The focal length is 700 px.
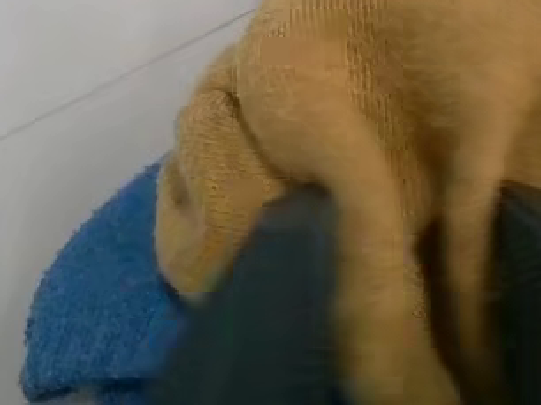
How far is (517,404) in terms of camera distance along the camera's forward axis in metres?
0.080

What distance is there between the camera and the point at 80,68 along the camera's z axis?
0.221 metres

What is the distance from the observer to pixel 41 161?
194 mm

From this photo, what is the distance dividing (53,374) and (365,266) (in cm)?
7.1

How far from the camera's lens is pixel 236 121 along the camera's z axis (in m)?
0.106

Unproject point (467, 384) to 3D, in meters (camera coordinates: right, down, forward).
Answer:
(0.025, 0.023, 0.087)

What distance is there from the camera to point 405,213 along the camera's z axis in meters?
0.093

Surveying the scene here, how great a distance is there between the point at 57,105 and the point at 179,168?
0.110 metres

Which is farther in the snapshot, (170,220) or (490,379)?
(170,220)

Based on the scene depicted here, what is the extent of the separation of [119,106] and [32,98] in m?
0.036

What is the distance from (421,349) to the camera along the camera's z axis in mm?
85

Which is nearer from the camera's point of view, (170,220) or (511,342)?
(511,342)

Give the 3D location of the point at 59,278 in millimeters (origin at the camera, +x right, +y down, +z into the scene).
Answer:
(-40, 14, 138)

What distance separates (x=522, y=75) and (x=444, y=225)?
0.024 metres

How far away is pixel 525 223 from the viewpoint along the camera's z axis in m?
0.079

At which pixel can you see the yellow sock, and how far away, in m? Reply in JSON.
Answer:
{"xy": [522, 25], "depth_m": 0.096}

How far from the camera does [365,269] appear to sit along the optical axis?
0.086m
